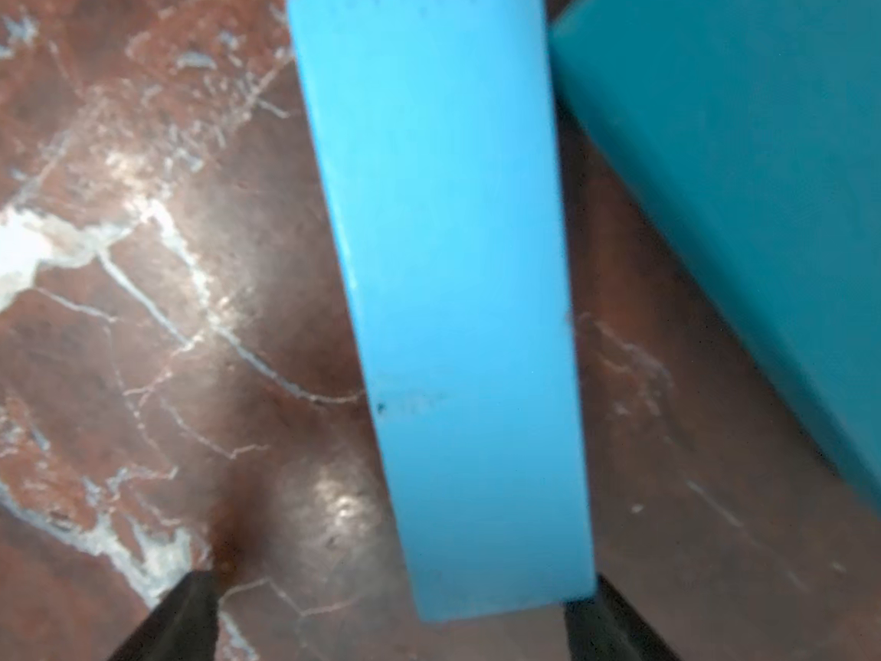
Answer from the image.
Query: Which way in the onboard image, up or down, gets the tool pointing at the teal block at (824,218)?
Result: Up
Query: How far left/right must the TCP travel to sit in line with the teal block at (824,218)?
Result: Right 5.2 cm
Query: How far away from the viewer does the teal block at (824,218) sit?
Result: 6.2 cm
